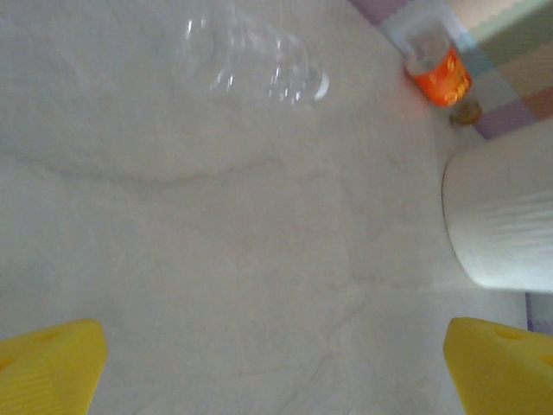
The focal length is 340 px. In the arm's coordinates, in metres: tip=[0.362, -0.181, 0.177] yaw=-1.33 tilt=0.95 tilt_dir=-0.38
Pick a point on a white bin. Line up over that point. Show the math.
White bin: pixel (498, 183)
Spot straight below the gripper: (116, 318)
Gap right in the image ≈ 0.414 m
Gap up in the image ≈ 0.150 m
Image right, in the arm's axes = (cos(yaw), sin(yaw)) = (cos(-1.33), sin(-1.33)) = (0.238, -0.971)
Image up, in the arm's axes = (-sin(yaw), cos(yaw)) = (0.971, 0.238)
Move = gap right · image right + gap up · image up = 0.414 · (0.238, -0.971) + 0.150 · (0.971, 0.238) = (0.244, -0.366) m
Goal = tip + move = (0.362, -0.181) + (0.244, -0.366) = (0.606, -0.547) m
Length of the move = √(0.244² + (-0.366)²) = 0.440 m
Lined up already (within 0.02 m)? 0.440 ≥ 0.02, so no
